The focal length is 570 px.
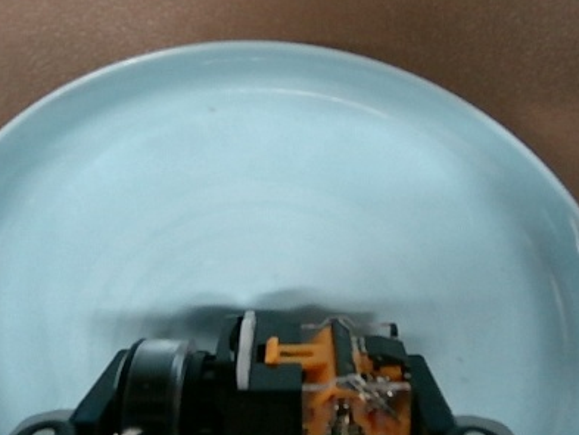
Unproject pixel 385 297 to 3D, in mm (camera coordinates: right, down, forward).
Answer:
(25, 21, 151)

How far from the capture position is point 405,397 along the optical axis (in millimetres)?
131

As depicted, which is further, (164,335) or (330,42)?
(164,335)

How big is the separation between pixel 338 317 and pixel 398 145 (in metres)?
0.048

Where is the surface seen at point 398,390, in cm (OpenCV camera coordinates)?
(2.5, 3.9, 13.0)

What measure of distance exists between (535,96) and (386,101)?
0.041 meters

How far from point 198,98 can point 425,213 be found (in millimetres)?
62

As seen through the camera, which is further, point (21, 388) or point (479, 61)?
point (21, 388)

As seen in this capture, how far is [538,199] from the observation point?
0.131m

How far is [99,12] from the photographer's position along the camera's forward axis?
0.459 ft

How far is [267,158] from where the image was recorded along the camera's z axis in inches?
5.51

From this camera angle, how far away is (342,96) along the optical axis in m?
0.130

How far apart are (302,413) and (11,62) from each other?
4.42 inches

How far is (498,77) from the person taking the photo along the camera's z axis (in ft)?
0.451

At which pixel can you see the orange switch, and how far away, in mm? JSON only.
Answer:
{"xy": [302, 416], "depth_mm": 126}

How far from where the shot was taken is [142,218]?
0.149m

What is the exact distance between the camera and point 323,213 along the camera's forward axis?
0.473ft
